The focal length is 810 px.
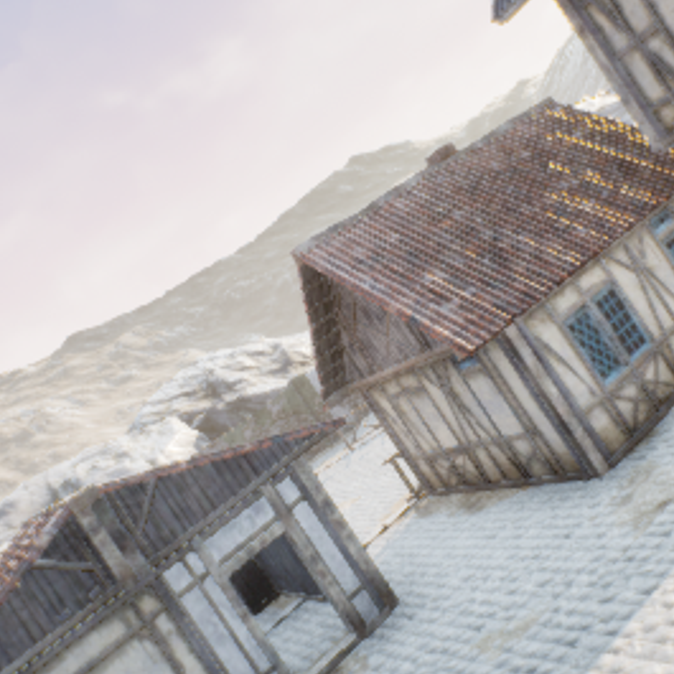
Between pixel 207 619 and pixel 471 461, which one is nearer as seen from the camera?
pixel 207 619

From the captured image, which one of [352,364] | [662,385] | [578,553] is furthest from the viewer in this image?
[352,364]

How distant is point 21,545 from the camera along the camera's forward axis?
15.5 meters

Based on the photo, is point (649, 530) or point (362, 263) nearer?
point (649, 530)

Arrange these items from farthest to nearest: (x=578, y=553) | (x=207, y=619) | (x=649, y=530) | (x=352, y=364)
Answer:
(x=352, y=364)
(x=207, y=619)
(x=578, y=553)
(x=649, y=530)

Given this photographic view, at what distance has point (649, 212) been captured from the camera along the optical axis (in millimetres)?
14897

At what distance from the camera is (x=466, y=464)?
54.0 ft

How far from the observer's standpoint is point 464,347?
1274cm

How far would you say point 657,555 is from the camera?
10.0m

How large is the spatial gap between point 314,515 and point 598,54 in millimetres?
8452

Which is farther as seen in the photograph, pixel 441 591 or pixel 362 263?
pixel 362 263

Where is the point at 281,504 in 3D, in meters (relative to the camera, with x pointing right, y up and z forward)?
(-0.88, -2.68, 13.32)

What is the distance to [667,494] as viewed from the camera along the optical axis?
1132 cm

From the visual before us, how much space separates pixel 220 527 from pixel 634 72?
9.20 m

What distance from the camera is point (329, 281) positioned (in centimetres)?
1618

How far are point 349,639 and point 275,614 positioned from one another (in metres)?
4.64

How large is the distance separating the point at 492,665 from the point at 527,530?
3449mm

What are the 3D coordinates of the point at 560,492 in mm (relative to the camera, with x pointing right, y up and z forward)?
(3820, -2607, 13858)

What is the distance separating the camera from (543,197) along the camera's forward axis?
15687 mm

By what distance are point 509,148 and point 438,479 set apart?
7.29 metres

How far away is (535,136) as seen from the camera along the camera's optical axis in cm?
1751

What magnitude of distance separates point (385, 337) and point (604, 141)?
6.42 metres

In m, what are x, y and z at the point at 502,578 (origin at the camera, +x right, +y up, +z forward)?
(2.48, -3.57, 12.22)
